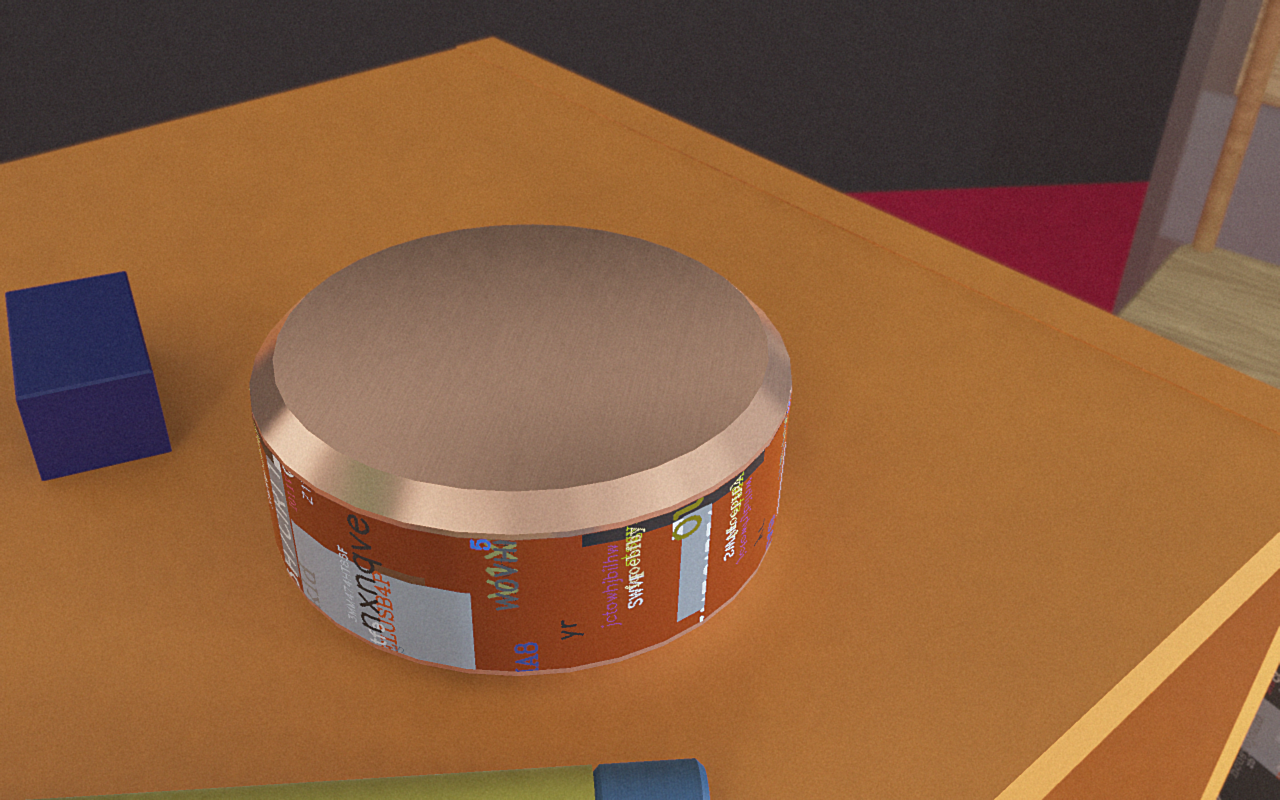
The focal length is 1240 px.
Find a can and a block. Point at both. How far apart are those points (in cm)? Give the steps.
Can: pixel (522, 446), depth ≈ 17.2 cm
Block: pixel (83, 375), depth ≈ 21.3 cm
Difference in the image plane ≈ 8.0 cm
Depth difference = 21.3 - 17.2 = 4.1 cm
Straight-line distance = √(difference in the image plane² + depth difference²) = √(8.0² + 4.1²) = 9.0 cm
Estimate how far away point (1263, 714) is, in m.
0.366
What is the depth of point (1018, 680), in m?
0.186
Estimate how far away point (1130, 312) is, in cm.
150.5
